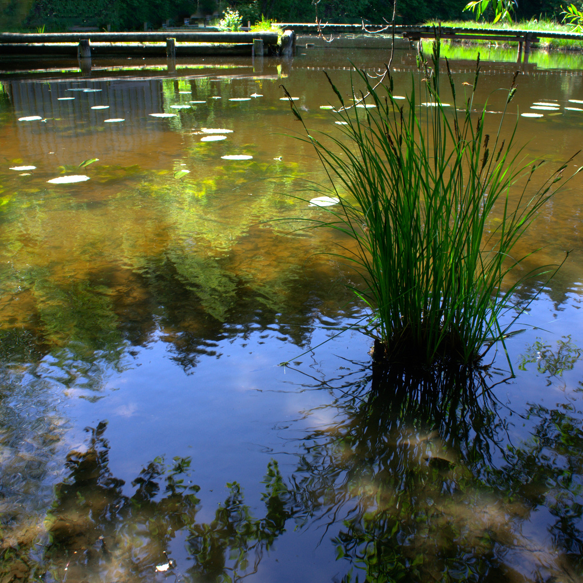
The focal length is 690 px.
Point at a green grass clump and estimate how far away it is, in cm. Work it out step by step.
Location: (431, 213)
Edge pixels: (420, 59), (459, 363)
Apparent size = sqrt((459 - 420)^2 + (363 - 59)^2) = 306 px
Actual size: about 85.0 cm
Distance = focal length * actual size / apparent size = 690 * 85.0 / 306 = 191.7 cm
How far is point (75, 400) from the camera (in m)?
1.777
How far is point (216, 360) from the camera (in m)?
1.961
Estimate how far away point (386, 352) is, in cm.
198.5
